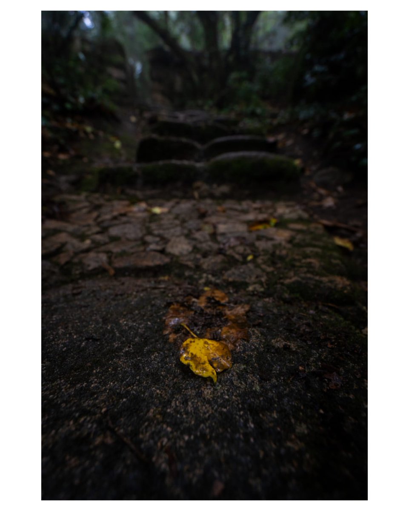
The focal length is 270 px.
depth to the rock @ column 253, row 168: 1.5 m
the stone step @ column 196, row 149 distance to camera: 1.9 m
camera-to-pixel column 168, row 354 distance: 0.6 m
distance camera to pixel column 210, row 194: 1.5 m
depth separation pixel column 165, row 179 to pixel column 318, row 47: 0.5 m
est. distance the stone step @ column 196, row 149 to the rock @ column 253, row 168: 0.6 m
